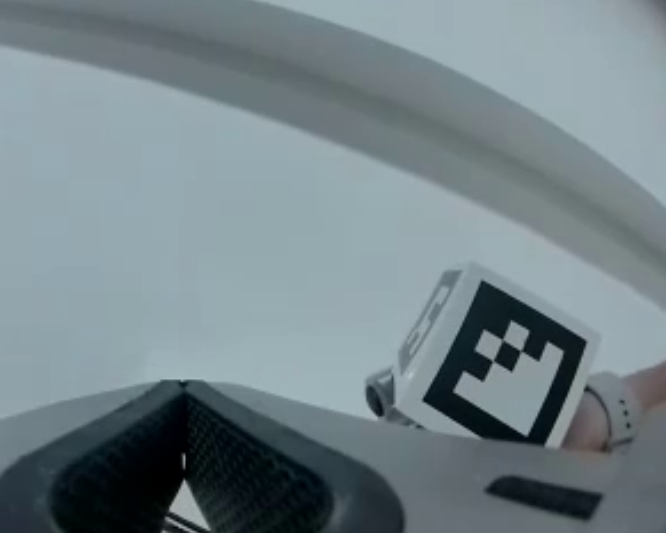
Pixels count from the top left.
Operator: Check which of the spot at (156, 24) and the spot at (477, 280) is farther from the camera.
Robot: the spot at (156, 24)
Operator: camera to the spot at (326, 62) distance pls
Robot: 72.9 centimeters
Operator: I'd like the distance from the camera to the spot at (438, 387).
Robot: 13.2 centimeters
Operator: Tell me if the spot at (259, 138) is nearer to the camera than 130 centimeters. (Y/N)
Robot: Y
